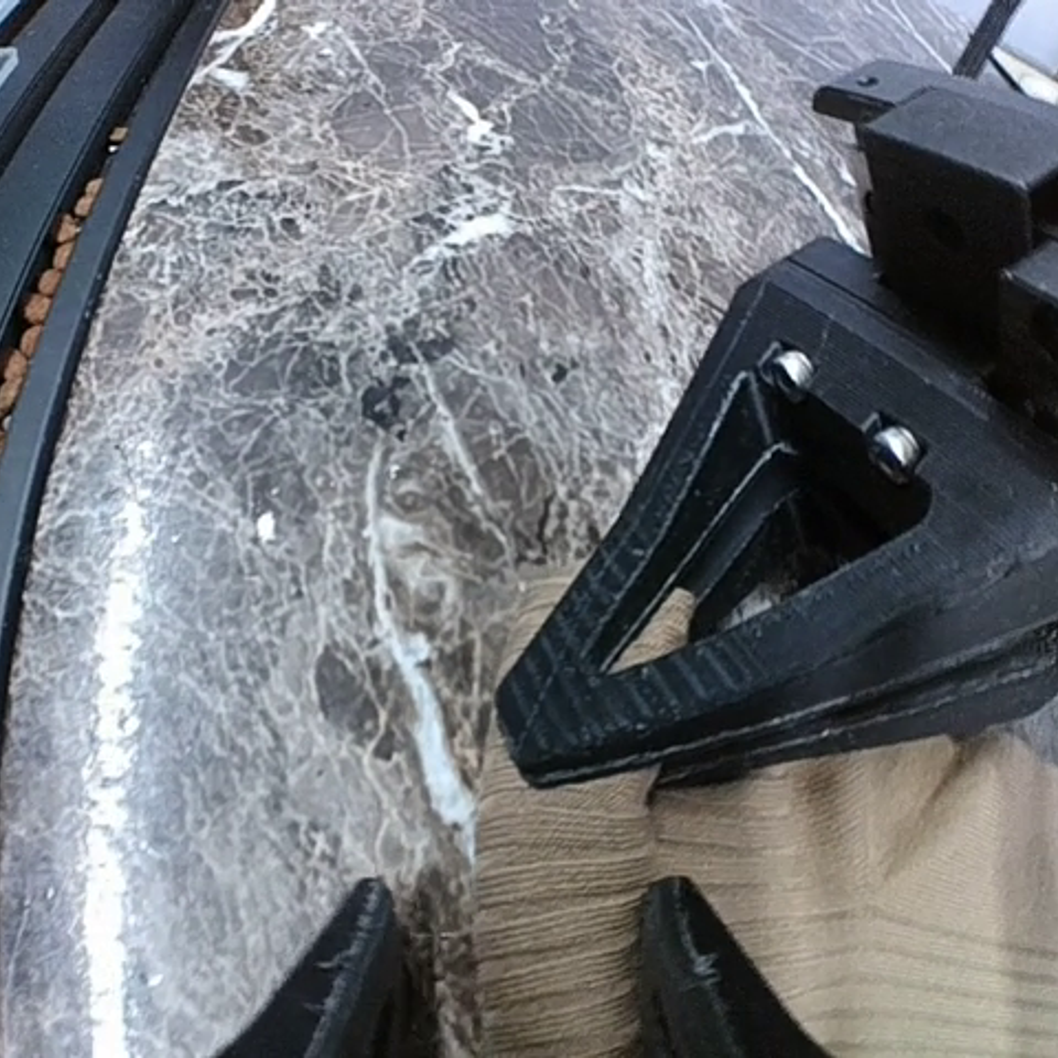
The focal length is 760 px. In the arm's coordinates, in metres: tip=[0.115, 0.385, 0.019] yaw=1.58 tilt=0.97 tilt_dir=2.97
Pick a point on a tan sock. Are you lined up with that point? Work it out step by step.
Tan sock: pixel (935, 898)
Spot straight below the gripper: (519, 913)
Error right in the image ≈ 0.082 m
Error up in the image ≈ -0.005 m
Image right, in the arm's axes = (cos(yaw), sin(yaw)) = (cos(1.58), sin(1.58)) = (-0.009, 1.000)
Image up, in the arm's axes = (-sin(yaw), cos(yaw)) = (-1.000, -0.009)
Move = error right · image right + error up · image up = 0.082 · (-0.009, 1.000) + (-0.005) · (-1.000, -0.009) = (0.004, 0.082) m
Target = tip + move = (0.115, 0.385) + (0.004, 0.082) = (0.119, 0.467) m
Length of the move = √(0.004² + 0.082²) = 0.082 m
Lined up (within 0.02 m)? 0.082 ≥ 0.02, so no
